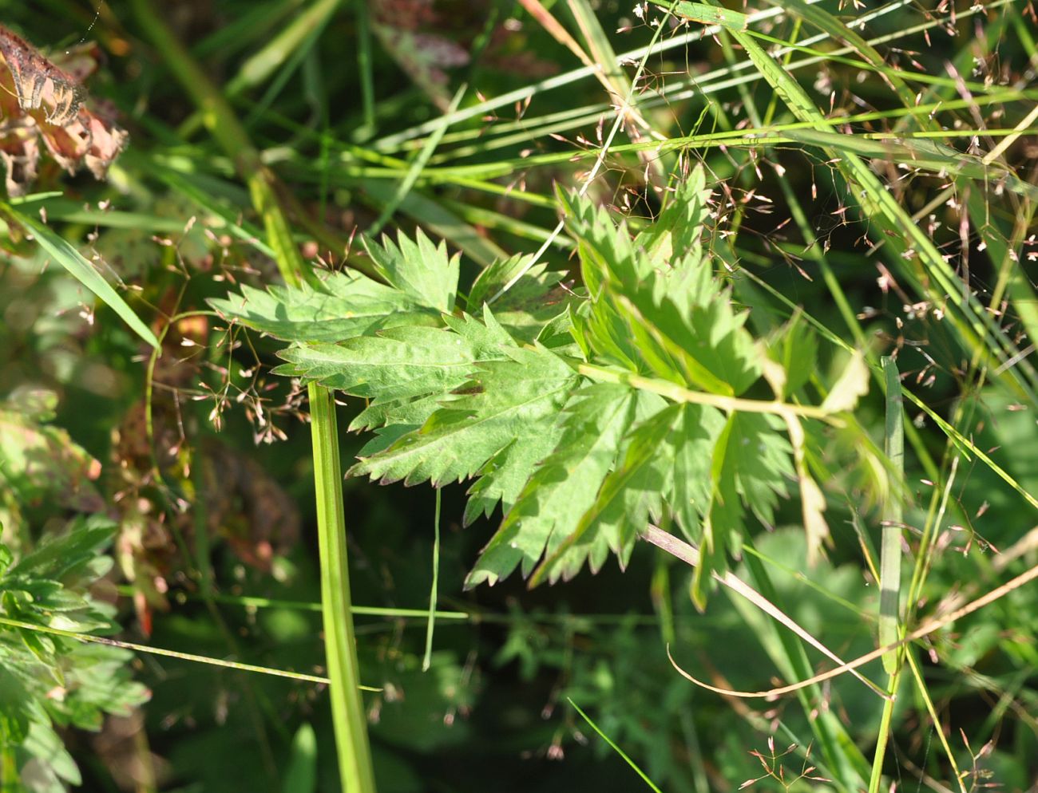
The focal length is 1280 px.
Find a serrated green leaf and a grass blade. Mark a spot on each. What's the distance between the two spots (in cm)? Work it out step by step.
Serrated green leaf: at (325, 308), depth ≈ 28.3 cm
Grass blade: at (892, 520), depth ≈ 25.7 cm
Offset in the image plane ≈ 12.6 cm
Depth offset = 28.3 - 25.7 = 2.6 cm
Straight-line distance = sqrt(offset in the image plane^2 + depth offset^2) = sqrt(12.6^2 + 2.6^2) = 12.9 cm
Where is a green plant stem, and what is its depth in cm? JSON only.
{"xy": [338, 597], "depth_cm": 24.9}
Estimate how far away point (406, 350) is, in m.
0.27
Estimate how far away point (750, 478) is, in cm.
24.3
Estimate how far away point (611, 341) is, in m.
0.26
